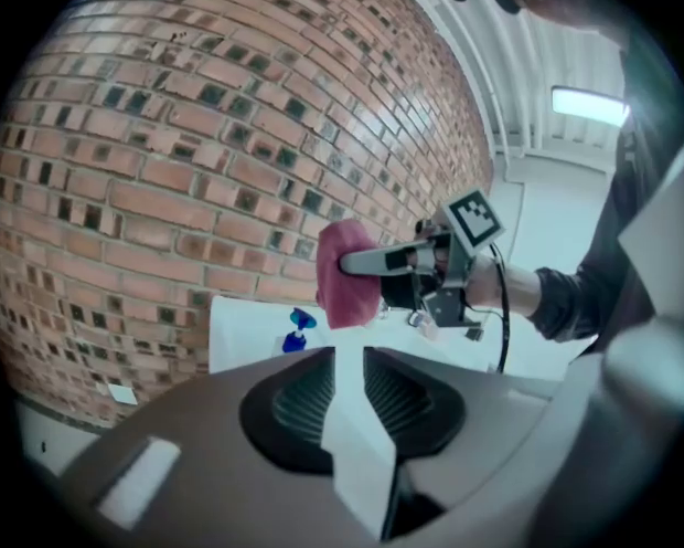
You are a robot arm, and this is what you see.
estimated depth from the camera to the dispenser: 209 mm
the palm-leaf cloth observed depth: Not in frame
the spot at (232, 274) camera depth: 349 mm
